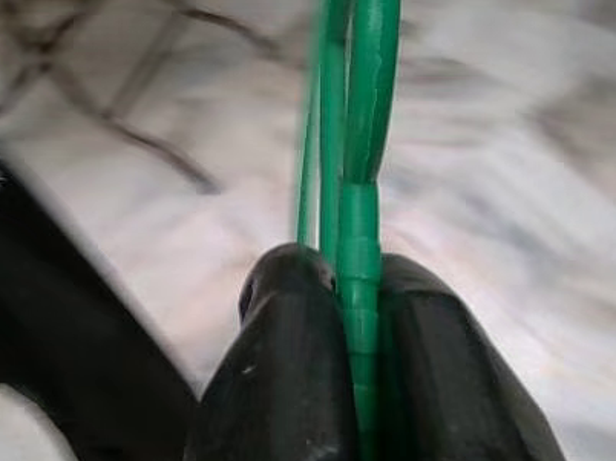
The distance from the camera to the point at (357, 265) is 3.1 inches.
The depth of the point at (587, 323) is 35.7 inches.
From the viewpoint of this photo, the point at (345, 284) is 3.1 inches away.
